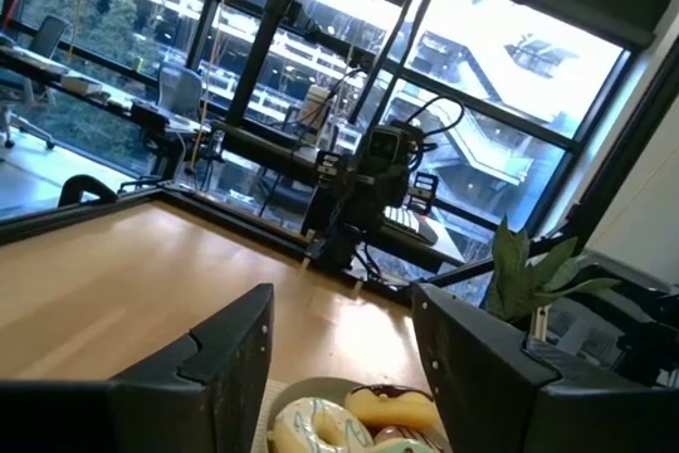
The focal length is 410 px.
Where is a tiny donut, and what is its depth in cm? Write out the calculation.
Position in the image: (316, 427)
Edge pixels: (274, 425), (362, 425)
Size in the image = 362 - 274 = 88 px
Physical size ≈ 7.4 cm
Distance from the camera = focal length * physical size / size in the image = 410 * 7.4 / 88 = 34.5 cm
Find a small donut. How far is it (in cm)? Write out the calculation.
Position in the image: (386, 404)
Edge pixels: (391, 424), (394, 385)
Size in the image = sqrt((394 - 391)^2 + (424 - 385)^2) = 39 px
Physical size ≈ 3.2 cm
Distance from the camera = focal length * physical size / size in the image = 410 * 3.2 / 39 = 33.6 cm
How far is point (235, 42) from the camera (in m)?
2.72
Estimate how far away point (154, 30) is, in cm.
272.5
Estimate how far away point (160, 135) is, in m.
1.82
